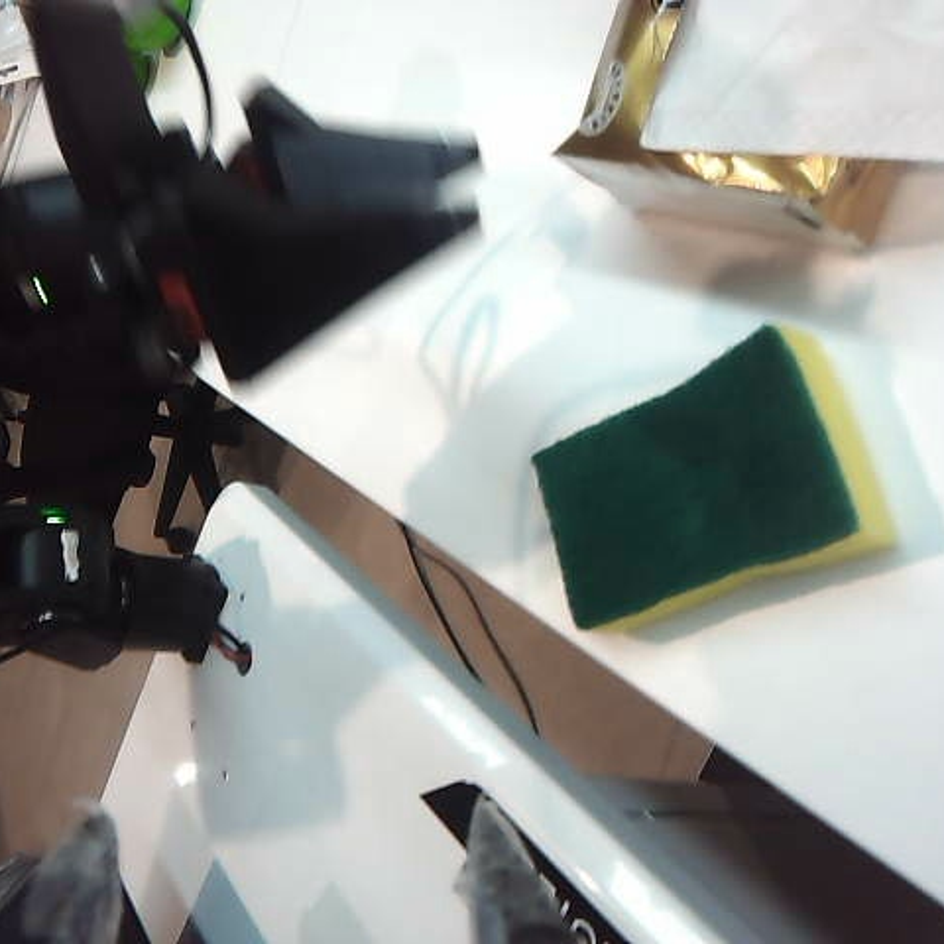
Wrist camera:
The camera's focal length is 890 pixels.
[request] In the left-right direction, how far is the sponge from the fingers? (in inches)
[reply] 4.5 inches right
[request] Report the horizontal and vertical correction that brings the gripper in line with the gold tissue pack. (in inches)
[reply] 5.1 inches right, 0.6 inches up
[request] fingertips to the gold tissue pack, forward component along the gripper's axis only? (in inches)
[reply] 7.7 inches
